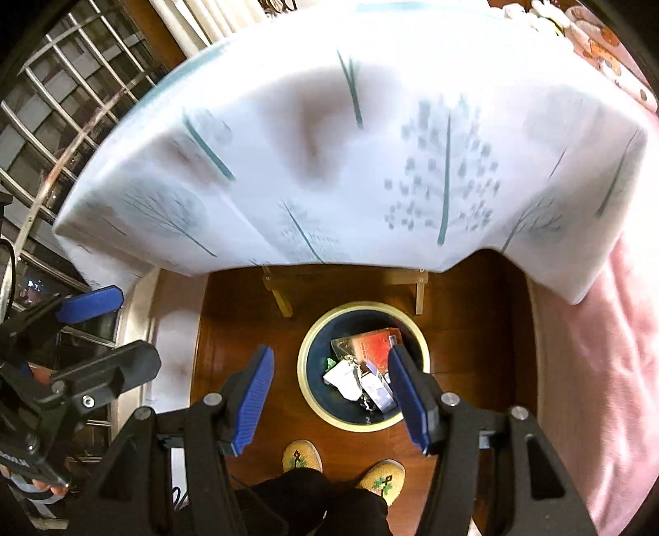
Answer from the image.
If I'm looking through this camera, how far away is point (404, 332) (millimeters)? 475 mm
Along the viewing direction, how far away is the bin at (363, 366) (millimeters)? 511 mm
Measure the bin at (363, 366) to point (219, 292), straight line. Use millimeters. 601 mm
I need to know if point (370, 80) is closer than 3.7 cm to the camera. No
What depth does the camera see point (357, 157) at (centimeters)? 12.5 cm
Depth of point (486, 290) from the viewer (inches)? 24.6 in
